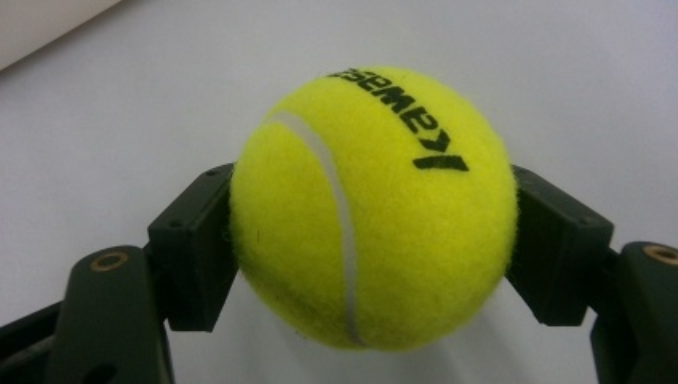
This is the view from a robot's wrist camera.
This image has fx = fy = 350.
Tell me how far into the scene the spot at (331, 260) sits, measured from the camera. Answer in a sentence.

Its depth is about 6.7 cm.

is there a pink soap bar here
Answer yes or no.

no

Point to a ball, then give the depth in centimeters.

(371, 208), 6.4 cm

